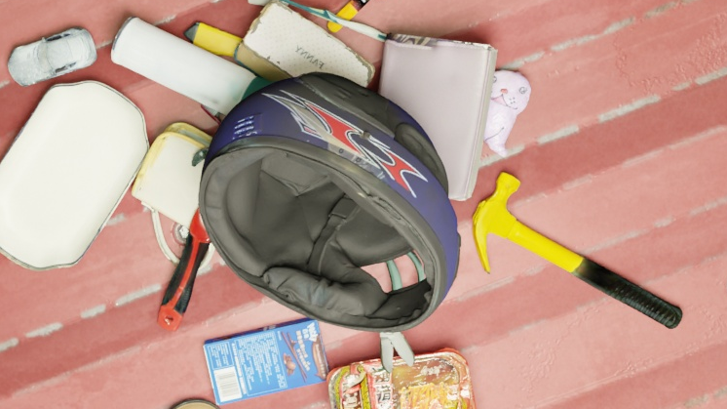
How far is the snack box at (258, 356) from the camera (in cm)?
120.0
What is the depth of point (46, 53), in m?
1.172
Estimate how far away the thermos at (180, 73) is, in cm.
115.3
